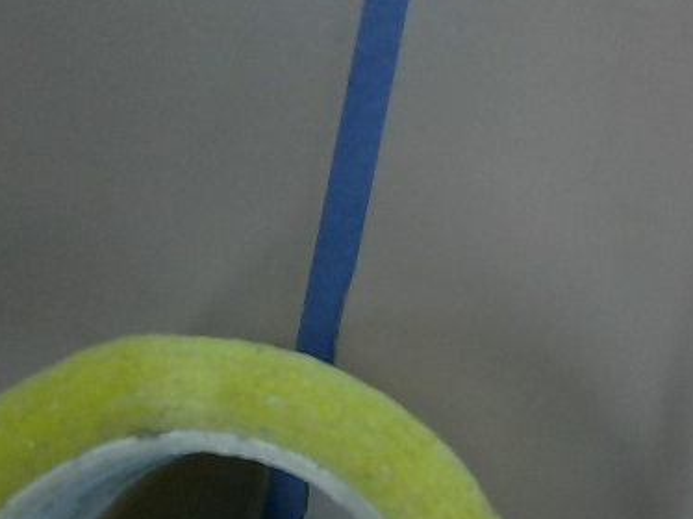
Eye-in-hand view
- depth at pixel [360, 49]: 211 mm
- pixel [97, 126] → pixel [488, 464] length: 125 mm
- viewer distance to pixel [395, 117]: 208 mm
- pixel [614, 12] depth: 202 mm
